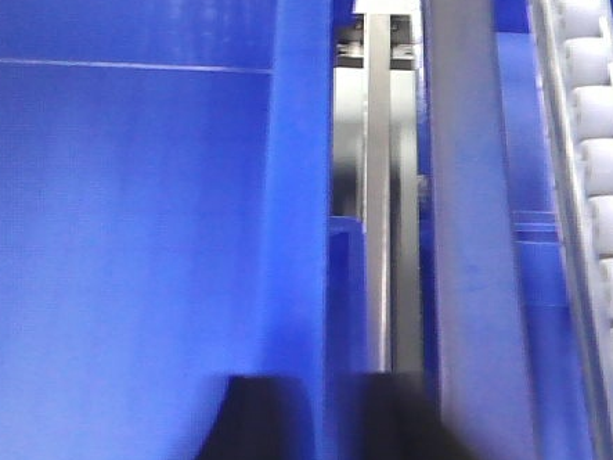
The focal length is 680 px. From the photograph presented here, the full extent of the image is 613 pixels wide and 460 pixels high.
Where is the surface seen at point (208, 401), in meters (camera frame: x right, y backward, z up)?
(-0.042, -0.291, -0.073)

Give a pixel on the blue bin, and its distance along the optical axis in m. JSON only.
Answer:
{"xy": [76, 269], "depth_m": 0.316}

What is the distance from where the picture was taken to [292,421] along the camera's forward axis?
0.10 m

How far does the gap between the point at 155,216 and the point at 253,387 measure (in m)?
0.23

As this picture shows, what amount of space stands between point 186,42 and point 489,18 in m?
0.16

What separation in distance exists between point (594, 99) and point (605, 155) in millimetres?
39

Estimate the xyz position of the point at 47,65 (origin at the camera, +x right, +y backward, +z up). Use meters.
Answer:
(-0.135, -0.361, 0.086)

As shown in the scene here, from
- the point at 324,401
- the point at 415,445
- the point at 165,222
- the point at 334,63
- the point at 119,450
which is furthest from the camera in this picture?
the point at 165,222

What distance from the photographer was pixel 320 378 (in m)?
0.15

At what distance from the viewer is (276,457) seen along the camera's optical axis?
0.09m

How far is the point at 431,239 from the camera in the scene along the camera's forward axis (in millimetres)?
304

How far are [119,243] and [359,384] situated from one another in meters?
0.24

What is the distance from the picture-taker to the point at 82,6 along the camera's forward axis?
0.32 metres

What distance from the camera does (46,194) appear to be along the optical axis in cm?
33.3

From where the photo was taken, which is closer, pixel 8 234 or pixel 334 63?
pixel 334 63

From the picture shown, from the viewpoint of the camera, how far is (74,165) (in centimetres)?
34.0

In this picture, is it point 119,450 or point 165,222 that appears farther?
point 165,222

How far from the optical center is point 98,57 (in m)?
0.36
